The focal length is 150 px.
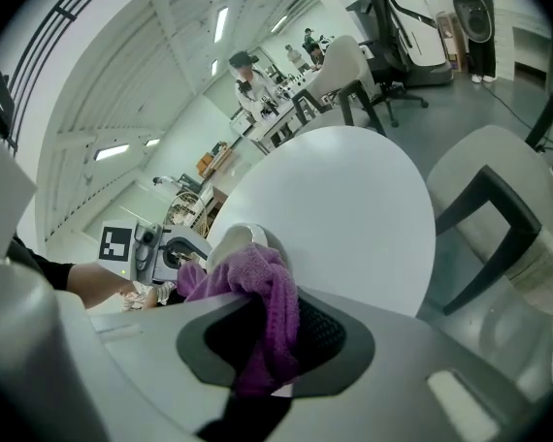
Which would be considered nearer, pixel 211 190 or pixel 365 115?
pixel 365 115

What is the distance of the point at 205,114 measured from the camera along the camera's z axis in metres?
4.133

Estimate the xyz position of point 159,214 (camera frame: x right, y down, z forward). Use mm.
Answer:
(-3681, -170, 3954)

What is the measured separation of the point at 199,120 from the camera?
4.157m

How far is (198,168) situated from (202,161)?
0.298m

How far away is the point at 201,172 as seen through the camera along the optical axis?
196.53 inches

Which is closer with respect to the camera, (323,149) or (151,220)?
(323,149)

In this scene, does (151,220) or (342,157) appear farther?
(151,220)

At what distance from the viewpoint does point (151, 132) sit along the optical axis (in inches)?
123.61

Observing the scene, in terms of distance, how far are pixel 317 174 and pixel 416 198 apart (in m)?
0.137

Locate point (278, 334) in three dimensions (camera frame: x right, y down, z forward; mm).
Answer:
(1, 73, 82)

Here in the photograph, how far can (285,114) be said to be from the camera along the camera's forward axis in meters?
1.151

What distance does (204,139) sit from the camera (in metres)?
4.535

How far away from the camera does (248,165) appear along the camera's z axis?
3.129 m

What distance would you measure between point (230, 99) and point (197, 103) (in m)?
1.159

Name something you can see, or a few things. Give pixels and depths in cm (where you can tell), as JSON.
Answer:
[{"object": "grey chair", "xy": [499, 226]}, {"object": "mug", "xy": [233, 242]}, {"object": "cloth", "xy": [266, 293], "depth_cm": 8.5}]

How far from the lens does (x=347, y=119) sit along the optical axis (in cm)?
46.4

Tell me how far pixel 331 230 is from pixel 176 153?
604.6cm
